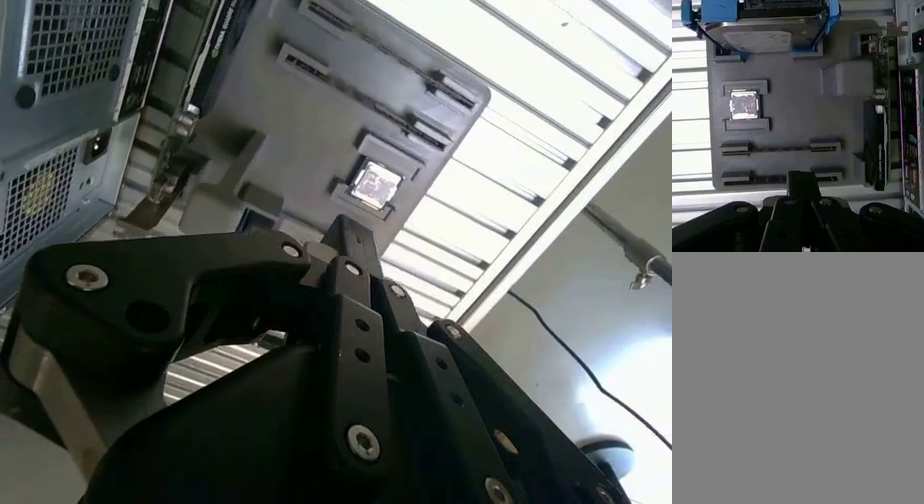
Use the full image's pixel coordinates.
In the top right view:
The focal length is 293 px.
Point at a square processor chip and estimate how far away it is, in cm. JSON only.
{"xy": [744, 104], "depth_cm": 35.1}
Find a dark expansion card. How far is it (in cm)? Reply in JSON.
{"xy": [879, 125], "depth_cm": 29.2}
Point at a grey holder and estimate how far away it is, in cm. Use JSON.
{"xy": [788, 106], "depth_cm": 36.3}
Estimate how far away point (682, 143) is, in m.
0.37
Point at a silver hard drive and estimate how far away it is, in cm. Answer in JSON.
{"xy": [763, 27], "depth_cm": 23.1}
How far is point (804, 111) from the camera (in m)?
0.36
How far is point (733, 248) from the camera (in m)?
0.10
